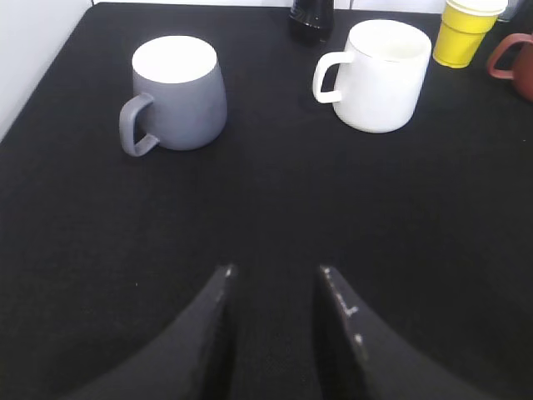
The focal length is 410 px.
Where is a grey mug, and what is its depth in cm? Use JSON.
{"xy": [176, 93], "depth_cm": 34.3}
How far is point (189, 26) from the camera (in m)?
0.58
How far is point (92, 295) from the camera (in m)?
0.29
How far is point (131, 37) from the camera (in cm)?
55.3
